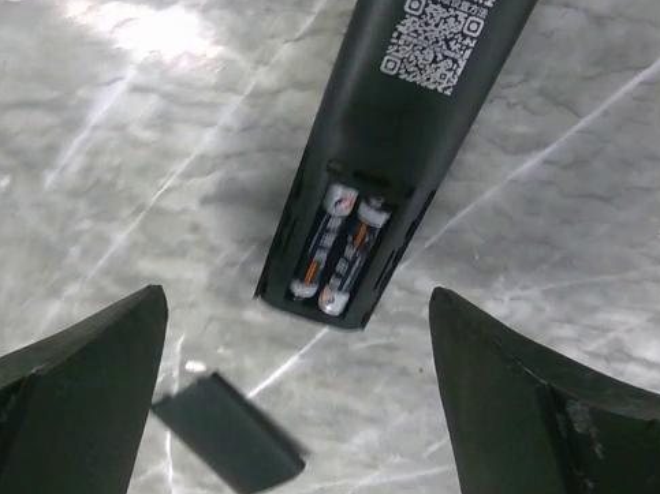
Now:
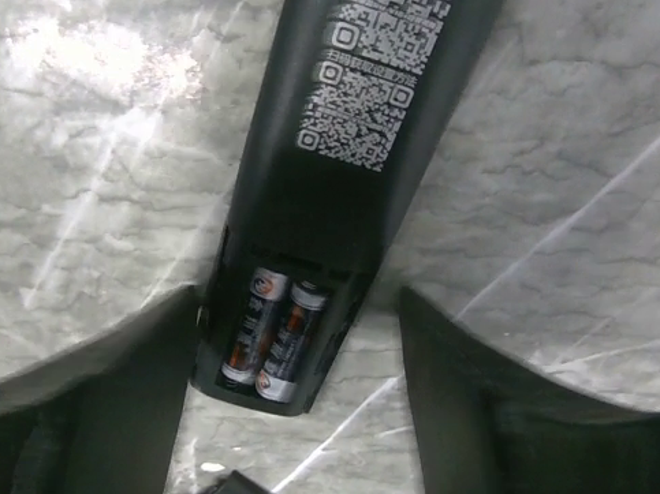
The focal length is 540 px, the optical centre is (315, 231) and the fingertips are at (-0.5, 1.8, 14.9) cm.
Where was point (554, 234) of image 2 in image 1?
[528, 165]
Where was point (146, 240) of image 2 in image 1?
[168, 133]
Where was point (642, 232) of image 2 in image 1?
[602, 171]
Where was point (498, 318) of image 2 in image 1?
[471, 240]
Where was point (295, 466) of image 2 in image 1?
[272, 371]
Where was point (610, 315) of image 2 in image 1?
[567, 248]
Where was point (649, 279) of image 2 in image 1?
[604, 216]
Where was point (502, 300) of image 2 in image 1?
[476, 224]
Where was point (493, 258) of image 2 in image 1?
[474, 182]
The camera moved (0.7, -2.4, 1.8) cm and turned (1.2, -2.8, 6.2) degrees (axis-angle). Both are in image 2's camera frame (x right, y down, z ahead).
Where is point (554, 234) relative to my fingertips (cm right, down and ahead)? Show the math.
Same point in image 1: (528, 165)
Lens distortion: small
Corrected for the turn = (528, 165) rotated by (-1.2, 2.8, -6.2) degrees = (550, 151)
Parallax in y = 151 - 234 = -83 px
Pixels from centre = 151 - 231 = -80 px
Depth = (focal length * move down - pixels from centre * move ahead) / parallax = (540 * (-2.4) - (-80) * 1.8) / (-83) = (-1296 - (-144)) / (-83) = -1152 / (-83) = 13.9 cm
Right of the camera = (x - centre x) * depth / focal length = (554 - 315) * 13.9 / 540 = 6.2 cm
Down from the camera = (y - centre y) * depth / focal length = (234 - 231) * 13.9 / 540 = 0.1 cm
Offset = (right, down, depth) - fingertips = (6.2, 0.1, 13.9) - (-0.5, 1.8, 14.9) = (6.7, -1.7, -1.0) cm
Between the fingers? no
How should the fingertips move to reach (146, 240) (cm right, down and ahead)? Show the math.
Same point in image 1: (168, 133)
Lens distortion: small
Corrected for the turn = (168, 133) rotated by (-1.2, 2.8, -6.2) degrees = (187, 161)
Parallax in y = 161 - 240 = -79 px
Pixels from centre = 161 - 231 = -70 px
Depth = (focal length * move down - pixels from centre * move ahead) / parallax = (540 * (-2.4) - (-70) * 1.8) / (-79) = (-1296 - (-126)) / (-79) = -1170 / (-79) = 14.8 cm
Right of the camera = (x - centre x) * depth / focal length = (146 - 315) * 14.8 / 540 = -4.6 cm
Down from the camera = (y - centre y) * depth / focal length = (240 - 231) * 14.8 / 540 = 0.2 cm
Offset = (right, down, depth) - fingertips = (-4.6, 0.2, 14.8) - (-0.5, 1.8, 14.9) = (-4.1, -1.6, -0.1) cm
Between the fingers? maybe
